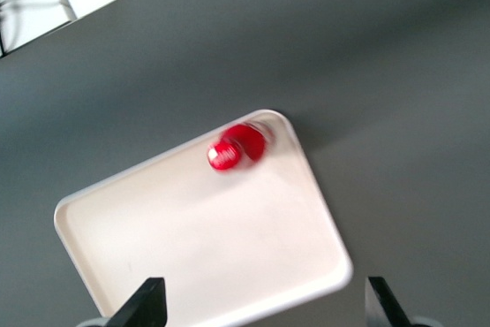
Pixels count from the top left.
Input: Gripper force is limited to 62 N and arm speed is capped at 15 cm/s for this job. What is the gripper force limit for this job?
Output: The gripper force limit is 62 N.
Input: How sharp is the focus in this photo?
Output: Slightly soft and blurry
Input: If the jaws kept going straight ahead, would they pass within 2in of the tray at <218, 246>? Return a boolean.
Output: false
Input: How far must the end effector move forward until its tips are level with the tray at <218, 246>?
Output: 12.9in forward.
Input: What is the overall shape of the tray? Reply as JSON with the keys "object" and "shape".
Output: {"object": "tray", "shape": "rectangle with rounded corners"}
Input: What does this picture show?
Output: A shiny red object sits near a corner of a pale tray on a dark grey surface, with dark gripper fingers at the bottom edge.
